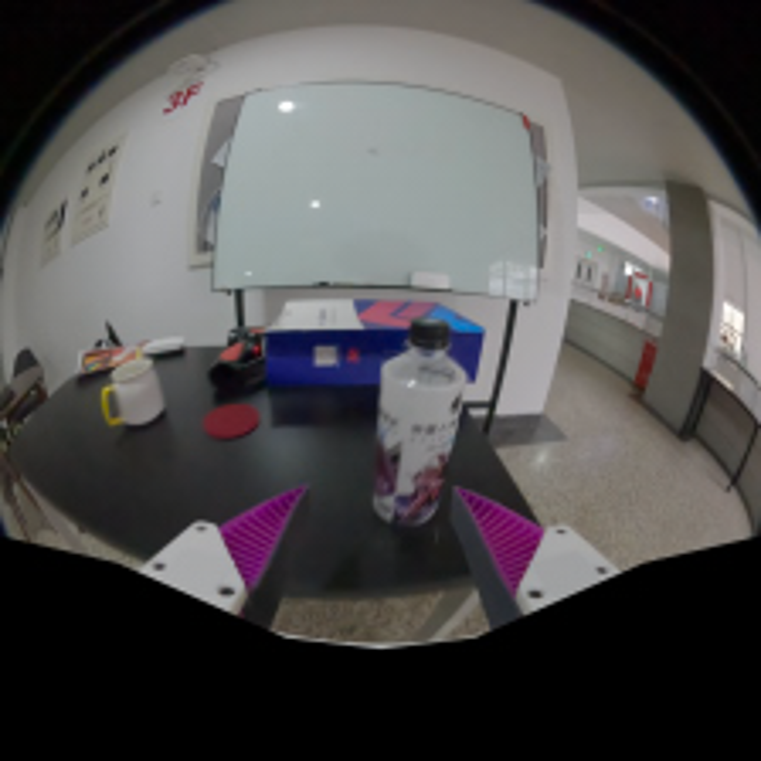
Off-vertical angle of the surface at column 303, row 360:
8°
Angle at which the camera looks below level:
25°
